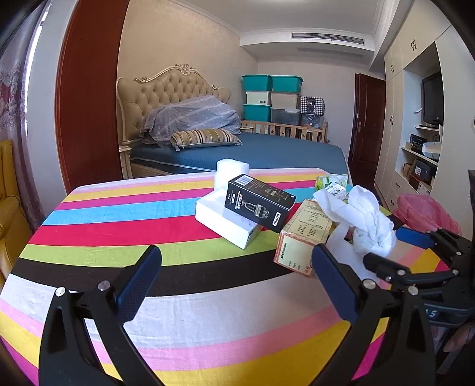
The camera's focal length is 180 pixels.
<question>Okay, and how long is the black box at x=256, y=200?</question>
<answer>8.2 cm</answer>
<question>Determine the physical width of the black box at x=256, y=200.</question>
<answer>5.2 cm</answer>
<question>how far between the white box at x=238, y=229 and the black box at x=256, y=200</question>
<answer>4.4 cm</answer>
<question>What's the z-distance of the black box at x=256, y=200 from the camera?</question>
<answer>22.1 cm</answer>
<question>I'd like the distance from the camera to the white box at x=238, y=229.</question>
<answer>22.9 cm</answer>
